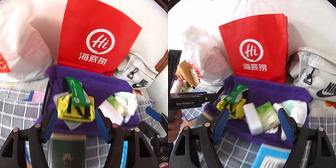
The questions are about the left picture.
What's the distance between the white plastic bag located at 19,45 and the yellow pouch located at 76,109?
My estimate is 20.6 cm.
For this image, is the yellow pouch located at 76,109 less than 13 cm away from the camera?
No
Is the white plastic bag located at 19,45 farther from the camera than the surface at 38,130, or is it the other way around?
I think the white plastic bag located at 19,45.
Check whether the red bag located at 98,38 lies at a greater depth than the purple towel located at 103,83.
No
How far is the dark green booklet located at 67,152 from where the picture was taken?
I'd estimate 10.5 cm.
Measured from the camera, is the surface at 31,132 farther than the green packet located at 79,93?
No
